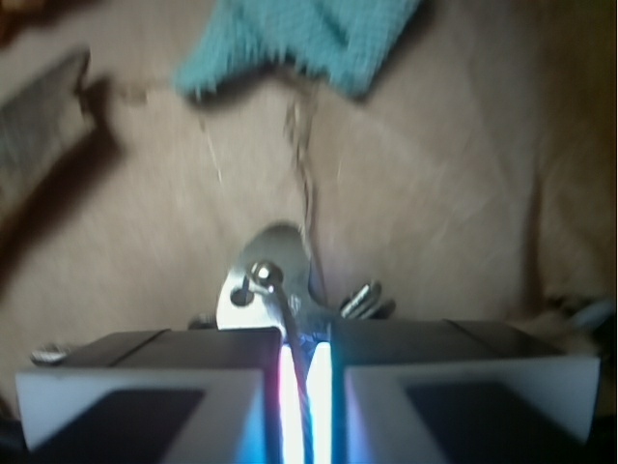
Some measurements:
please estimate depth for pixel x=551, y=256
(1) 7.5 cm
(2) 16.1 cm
1
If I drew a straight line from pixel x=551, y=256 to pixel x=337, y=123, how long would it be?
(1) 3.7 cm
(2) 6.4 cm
2
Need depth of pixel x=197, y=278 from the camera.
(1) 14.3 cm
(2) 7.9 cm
2
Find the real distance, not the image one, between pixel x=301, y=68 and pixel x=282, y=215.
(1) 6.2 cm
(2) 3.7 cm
2
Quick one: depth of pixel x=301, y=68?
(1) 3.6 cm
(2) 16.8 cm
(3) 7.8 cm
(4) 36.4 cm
3
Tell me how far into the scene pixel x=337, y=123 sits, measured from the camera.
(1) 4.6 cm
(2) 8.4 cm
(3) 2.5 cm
2
